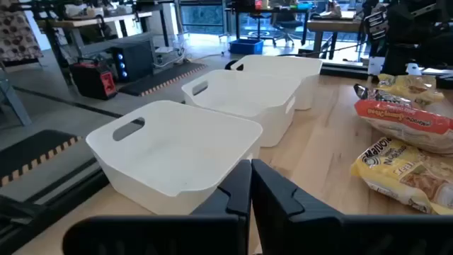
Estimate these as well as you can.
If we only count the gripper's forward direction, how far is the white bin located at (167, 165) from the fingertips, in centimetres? Something like 21.2 centimetres.
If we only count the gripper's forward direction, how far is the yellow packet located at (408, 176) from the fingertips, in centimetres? Something like 12.9 centimetres.
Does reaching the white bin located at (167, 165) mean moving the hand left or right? Pretty sure it's left.
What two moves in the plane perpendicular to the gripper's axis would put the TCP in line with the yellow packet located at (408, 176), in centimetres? Shift 19.4 centimetres right and 8.2 centimetres down.
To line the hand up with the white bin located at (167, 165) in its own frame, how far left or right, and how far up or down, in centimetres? You'd move 10.4 centimetres left and 11.4 centimetres down.
